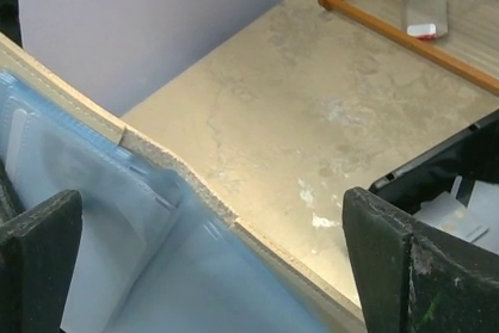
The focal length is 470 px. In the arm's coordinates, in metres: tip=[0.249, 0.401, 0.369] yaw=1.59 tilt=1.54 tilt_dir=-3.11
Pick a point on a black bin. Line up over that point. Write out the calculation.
Black bin: pixel (496, 150)
Where the gripper would land: (212, 198)
Gap right in the picture ≈ 0.190 m
Gap up in the picture ≈ 0.195 m
Picture right, in the arm's axes = (cos(yaw), sin(yaw)) = (cos(1.59), sin(1.59)) = (-0.019, 1.000)
Picture up, in the arm's axes = (-sin(yaw), cos(yaw)) = (-1.000, -0.019)
Move = gap right × picture right + gap up × picture up = 0.190 × (-0.019, 1.000) + 0.195 × (-1.000, -0.019) = (-0.199, 0.186) m
Goal = tip + move = (0.249, 0.401) + (-0.199, 0.186) = (0.050, 0.587) m
Distance to move = √((-0.199)² + 0.186²) = 0.272 m
Lined up before the move (within 0.02 m)? 0.272 ≥ 0.02, so no
